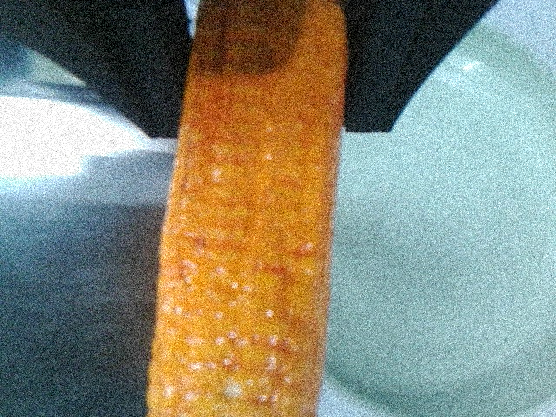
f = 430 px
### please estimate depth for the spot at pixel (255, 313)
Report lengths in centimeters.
The depth is 7.8cm.

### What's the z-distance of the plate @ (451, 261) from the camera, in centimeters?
Looks like 21.4cm.

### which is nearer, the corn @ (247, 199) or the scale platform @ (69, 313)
The corn is closer.

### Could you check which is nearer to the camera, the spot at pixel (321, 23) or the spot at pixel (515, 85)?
That would be the spot at pixel (321, 23).

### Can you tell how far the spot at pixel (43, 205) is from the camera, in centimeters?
Somewhere near 17.2cm.

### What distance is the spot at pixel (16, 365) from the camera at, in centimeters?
16.0cm, roughly.

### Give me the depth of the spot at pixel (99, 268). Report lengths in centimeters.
17.2cm, roughly.

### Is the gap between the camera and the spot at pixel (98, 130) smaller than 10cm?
no

